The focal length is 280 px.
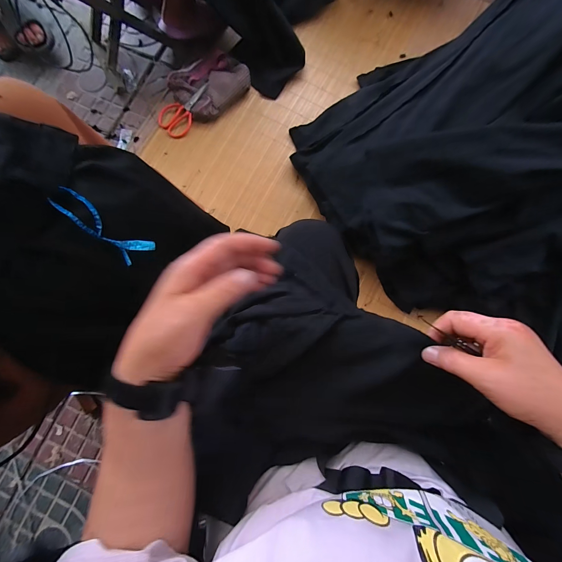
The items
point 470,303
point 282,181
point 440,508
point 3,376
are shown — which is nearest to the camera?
point 440,508

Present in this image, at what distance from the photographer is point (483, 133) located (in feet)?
1.743

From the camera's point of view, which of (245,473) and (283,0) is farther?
(283,0)

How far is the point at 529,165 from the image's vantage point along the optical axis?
567 mm

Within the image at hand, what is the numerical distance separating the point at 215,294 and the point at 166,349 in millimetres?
56

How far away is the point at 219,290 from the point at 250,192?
2.357ft

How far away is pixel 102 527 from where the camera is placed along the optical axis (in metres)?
0.230

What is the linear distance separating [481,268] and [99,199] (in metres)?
0.814

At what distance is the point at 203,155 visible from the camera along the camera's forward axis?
0.904 meters

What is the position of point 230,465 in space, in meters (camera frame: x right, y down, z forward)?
(-0.055, 0.200, 0.299)

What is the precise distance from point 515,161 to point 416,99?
0.270m

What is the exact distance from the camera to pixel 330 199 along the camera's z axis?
0.732m

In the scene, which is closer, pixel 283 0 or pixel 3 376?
pixel 3 376

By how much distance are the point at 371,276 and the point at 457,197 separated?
0.306m

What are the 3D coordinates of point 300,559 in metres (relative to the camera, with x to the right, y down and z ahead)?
(0.011, 0.155, 0.154)

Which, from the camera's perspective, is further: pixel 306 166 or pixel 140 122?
pixel 140 122

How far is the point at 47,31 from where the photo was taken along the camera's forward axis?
3.033 ft

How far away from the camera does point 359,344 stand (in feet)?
0.973

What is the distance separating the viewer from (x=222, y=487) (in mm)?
291

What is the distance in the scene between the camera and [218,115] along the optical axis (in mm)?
904

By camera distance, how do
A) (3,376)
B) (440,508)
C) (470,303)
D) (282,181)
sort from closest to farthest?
(440,508)
(3,376)
(470,303)
(282,181)

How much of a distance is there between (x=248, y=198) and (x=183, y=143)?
29.3 cm

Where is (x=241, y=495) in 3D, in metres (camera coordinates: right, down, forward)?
(-0.042, 0.231, 0.297)
